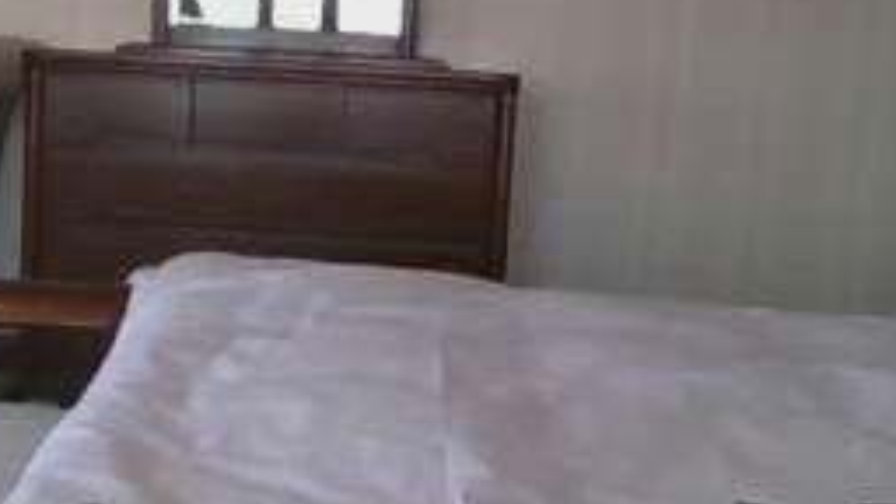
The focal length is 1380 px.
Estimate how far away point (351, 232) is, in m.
3.216
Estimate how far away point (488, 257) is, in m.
3.226
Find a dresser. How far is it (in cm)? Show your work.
Pixel: (166, 148)
Edges: (26, 166), (509, 166)
Apparent size = 509 - 26 = 483 px
Real size ~ 112.5 cm
Distance from the camera = focal length * real size / apparent size = 1380 * 112.5 / 483 = 321.4 cm
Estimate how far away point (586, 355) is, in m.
1.303
